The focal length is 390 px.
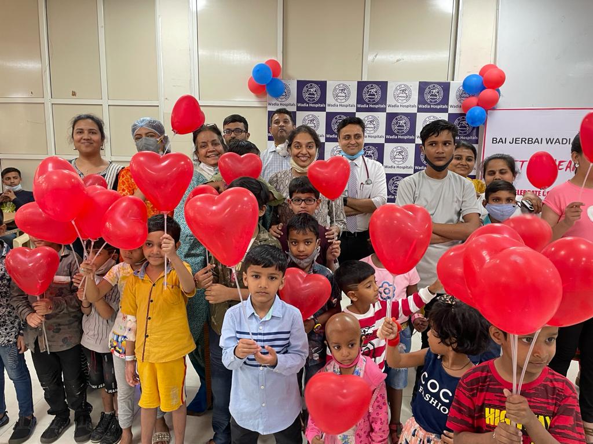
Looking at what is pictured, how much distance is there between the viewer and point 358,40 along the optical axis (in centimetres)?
426

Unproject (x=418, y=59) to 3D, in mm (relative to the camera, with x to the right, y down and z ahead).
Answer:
(1333, -1767, 4258)

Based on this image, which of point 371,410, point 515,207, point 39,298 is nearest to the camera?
point 371,410

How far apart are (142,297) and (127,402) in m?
0.55

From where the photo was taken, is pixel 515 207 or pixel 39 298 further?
pixel 515 207

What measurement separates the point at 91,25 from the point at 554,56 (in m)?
4.99

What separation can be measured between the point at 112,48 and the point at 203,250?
3651mm

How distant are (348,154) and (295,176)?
1.52 feet

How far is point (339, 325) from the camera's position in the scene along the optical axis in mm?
1307

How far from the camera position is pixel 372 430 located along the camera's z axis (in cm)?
143

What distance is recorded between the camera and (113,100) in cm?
446

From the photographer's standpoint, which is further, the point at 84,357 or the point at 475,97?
the point at 475,97

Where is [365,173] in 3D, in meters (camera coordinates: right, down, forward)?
(0.42, -0.29, 2.35)

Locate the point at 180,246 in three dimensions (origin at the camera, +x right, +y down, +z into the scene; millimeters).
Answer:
(-542, 115, 1827)

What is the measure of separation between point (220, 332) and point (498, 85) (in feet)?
12.4

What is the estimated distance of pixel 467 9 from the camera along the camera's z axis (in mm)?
4098

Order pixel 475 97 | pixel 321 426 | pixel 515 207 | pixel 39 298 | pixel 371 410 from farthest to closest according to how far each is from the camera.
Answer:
pixel 475 97 → pixel 515 207 → pixel 39 298 → pixel 371 410 → pixel 321 426

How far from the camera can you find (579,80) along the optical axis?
4059 millimetres

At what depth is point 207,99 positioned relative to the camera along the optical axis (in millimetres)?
4398

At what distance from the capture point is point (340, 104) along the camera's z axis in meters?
4.31

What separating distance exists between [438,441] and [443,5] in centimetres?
432

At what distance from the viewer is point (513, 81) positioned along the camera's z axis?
13.6 ft

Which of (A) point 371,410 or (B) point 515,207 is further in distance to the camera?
(B) point 515,207
